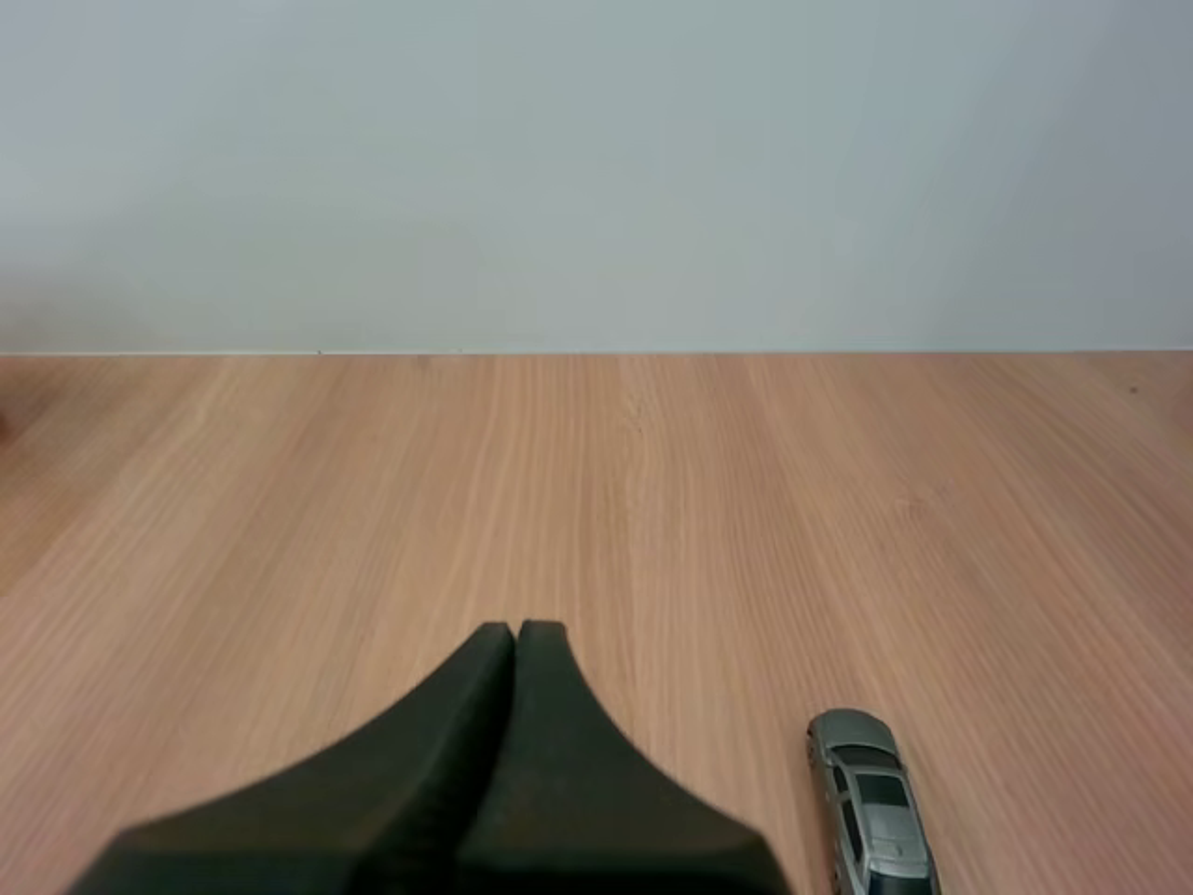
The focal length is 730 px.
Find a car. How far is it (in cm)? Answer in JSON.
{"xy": [880, 843], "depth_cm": 19.6}
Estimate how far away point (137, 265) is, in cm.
45.2
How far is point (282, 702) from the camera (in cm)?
26.1
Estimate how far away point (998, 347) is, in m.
0.495
